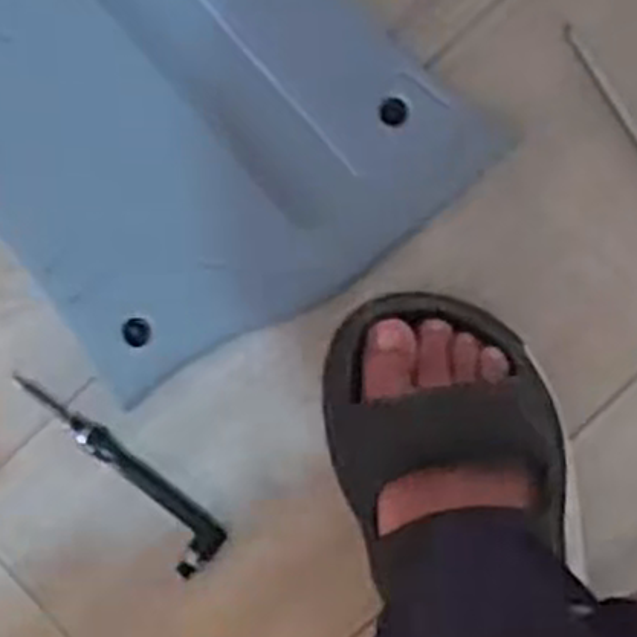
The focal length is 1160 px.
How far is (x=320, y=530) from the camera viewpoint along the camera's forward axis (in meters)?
0.63

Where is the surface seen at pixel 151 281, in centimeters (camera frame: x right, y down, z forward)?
(-8.9, -2.0, 61.6)

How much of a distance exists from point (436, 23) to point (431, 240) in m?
0.12

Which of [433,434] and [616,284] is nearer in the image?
[433,434]

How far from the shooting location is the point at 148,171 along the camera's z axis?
2.012ft

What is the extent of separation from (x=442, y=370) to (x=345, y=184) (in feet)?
0.36

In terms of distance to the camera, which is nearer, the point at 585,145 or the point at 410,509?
the point at 410,509

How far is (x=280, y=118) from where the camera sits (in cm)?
61.4

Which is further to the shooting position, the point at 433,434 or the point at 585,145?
the point at 585,145

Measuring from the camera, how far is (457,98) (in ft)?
2.07

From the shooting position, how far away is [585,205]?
63.8 cm

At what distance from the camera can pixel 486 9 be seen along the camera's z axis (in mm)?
636

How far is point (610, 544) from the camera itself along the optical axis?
0.62m

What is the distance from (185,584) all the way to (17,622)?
0.312 ft

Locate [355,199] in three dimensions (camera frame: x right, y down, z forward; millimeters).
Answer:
(19, -63, 618)

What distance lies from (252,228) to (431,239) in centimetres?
9.6

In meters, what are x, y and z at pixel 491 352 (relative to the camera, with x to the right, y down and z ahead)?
(0.088, 0.017, 0.601)

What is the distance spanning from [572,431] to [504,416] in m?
0.07

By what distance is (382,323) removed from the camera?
1.983ft

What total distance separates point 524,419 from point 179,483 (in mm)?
187

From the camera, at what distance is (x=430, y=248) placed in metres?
0.63
